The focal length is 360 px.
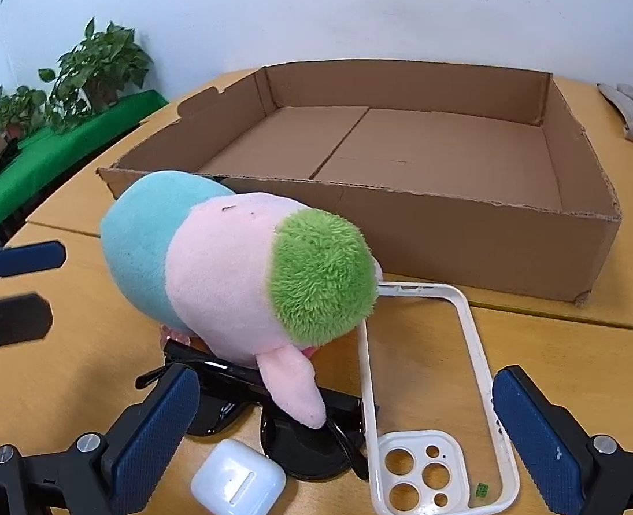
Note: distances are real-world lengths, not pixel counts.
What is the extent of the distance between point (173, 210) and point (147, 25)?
1.234 meters

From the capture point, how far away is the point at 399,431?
0.170 m

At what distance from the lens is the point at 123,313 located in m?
0.274

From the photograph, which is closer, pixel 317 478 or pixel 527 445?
pixel 527 445

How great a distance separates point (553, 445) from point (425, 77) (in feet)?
1.540

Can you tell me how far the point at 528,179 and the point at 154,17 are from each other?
4.125ft

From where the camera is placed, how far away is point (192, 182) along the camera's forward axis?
0.202 meters

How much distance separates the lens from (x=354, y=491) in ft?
0.493

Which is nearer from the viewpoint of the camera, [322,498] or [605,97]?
[322,498]

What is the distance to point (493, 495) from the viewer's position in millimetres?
131

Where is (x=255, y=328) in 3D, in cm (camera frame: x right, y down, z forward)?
(-2.8, 3.2, 15.7)

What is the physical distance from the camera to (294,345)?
0.535 feet

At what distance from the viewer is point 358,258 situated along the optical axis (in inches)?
5.84

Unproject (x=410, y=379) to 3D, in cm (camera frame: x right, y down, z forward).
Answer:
(5.4, 7.0, 19.2)

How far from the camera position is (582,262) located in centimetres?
17.8

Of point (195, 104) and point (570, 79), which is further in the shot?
point (570, 79)

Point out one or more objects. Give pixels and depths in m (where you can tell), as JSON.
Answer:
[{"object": "counter", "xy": [610, 385], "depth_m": 0.154}, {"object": "empty cardboard box", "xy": [466, 235], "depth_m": 0.202}, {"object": "white earbud case", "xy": [237, 482], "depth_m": 0.147}, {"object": "clear phone case", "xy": [439, 401]}]

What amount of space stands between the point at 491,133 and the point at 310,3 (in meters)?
0.693
